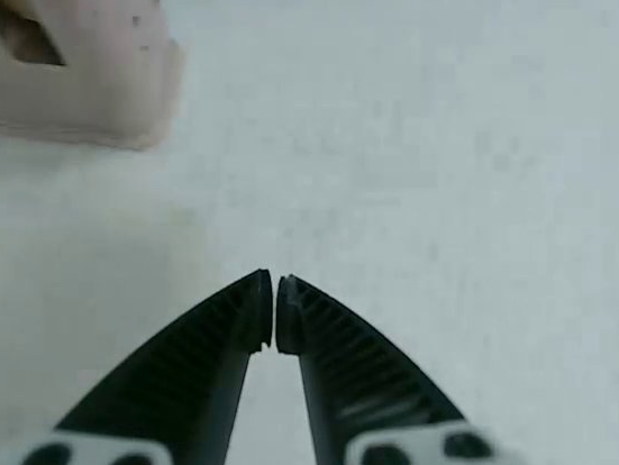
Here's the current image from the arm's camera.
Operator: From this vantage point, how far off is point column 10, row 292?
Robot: Its depth is about 8.8 inches.
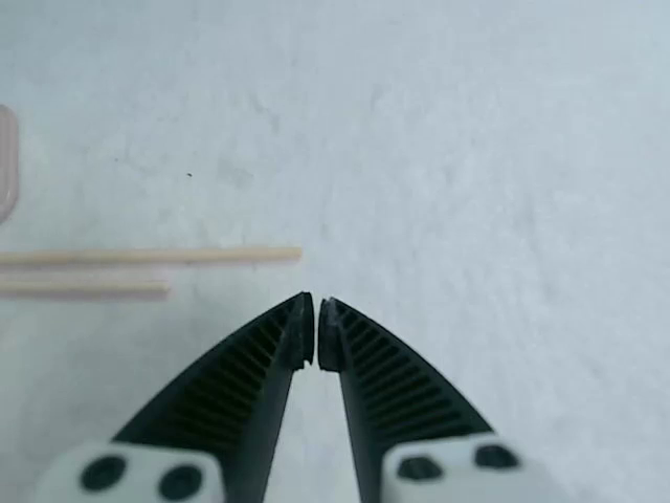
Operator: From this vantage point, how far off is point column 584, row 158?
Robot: Its depth is about 9.0 inches.
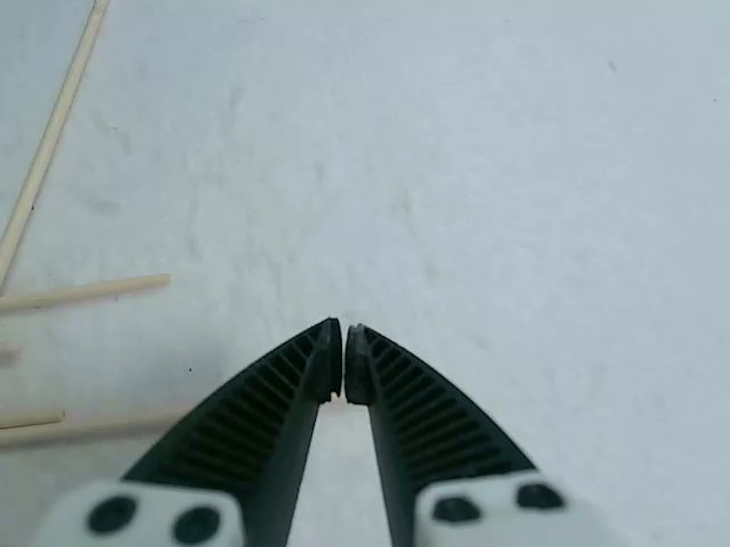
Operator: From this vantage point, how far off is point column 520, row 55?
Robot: Its depth is about 10.7 inches.
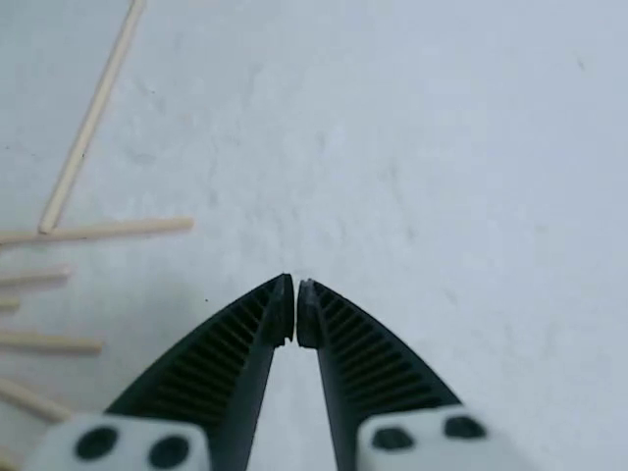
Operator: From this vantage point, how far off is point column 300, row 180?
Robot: Its depth is about 8.9 inches.
